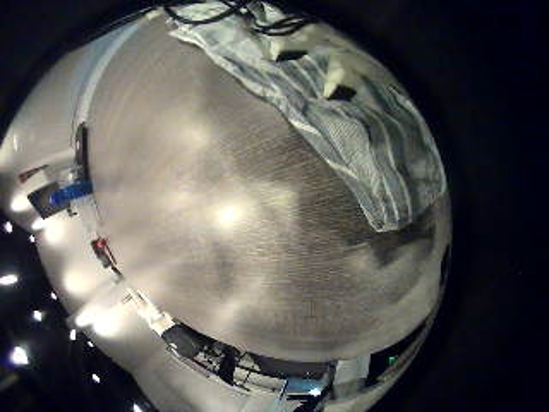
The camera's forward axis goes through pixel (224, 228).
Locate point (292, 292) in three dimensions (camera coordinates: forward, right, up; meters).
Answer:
(0.097, 0.061, -0.057)

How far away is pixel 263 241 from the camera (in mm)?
95

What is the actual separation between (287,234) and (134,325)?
467.0cm

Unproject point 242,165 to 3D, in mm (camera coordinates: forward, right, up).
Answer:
(82, 13, 43)

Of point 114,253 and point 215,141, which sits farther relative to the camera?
point 114,253

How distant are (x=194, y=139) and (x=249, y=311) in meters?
0.188

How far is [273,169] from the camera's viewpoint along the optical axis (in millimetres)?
73

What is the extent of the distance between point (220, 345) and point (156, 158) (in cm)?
156.4

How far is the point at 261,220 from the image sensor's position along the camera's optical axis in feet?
0.297

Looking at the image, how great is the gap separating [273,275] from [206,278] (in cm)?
8.5

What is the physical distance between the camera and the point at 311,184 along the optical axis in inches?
2.55

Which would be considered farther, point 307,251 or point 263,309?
point 263,309

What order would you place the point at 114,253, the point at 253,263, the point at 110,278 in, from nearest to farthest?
the point at 253,263
the point at 114,253
the point at 110,278

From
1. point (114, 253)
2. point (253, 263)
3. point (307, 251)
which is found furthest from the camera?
point (114, 253)

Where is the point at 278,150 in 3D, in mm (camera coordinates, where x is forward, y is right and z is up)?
(67, 34, 48)

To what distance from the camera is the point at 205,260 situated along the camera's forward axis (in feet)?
0.462

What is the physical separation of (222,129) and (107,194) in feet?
1.300

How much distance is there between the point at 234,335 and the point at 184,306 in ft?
0.388

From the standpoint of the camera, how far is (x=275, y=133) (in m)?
0.063

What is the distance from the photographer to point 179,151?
0.343 ft

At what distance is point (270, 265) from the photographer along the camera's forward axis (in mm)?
100

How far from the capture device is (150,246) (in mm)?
211
